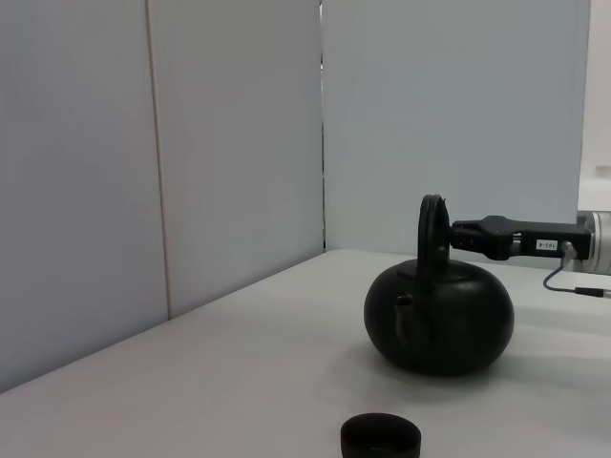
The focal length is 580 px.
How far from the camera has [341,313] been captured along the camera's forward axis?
699 mm

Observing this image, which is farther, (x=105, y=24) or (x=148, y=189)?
(x=148, y=189)

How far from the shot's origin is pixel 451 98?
0.903m

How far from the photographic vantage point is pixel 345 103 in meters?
0.992

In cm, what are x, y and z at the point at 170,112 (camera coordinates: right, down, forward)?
(-14.8, -13.7, 67.2)

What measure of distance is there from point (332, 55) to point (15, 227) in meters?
0.632

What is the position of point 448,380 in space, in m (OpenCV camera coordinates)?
(0.130, 0.130, 0.511)

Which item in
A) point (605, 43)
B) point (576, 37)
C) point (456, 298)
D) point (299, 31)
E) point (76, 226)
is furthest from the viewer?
point (605, 43)

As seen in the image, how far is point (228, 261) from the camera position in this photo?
79.5 cm

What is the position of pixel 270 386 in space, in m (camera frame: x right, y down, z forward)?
(-0.025, 0.136, 0.509)

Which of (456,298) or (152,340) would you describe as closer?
(456,298)

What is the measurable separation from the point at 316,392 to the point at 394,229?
1.773ft

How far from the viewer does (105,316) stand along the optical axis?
61.2 cm

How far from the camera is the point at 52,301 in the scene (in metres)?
0.555

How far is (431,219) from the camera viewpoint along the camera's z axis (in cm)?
49.9

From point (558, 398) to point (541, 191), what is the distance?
46.6 cm

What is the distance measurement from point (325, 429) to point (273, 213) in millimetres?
491

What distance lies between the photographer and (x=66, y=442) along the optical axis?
432mm

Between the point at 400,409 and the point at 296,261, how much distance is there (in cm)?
52.3

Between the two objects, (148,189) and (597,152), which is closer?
(148,189)

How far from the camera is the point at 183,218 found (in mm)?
707

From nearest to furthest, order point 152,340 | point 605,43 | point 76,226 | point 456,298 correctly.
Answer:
point 456,298 → point 76,226 → point 152,340 → point 605,43

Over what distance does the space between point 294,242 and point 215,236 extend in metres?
0.219
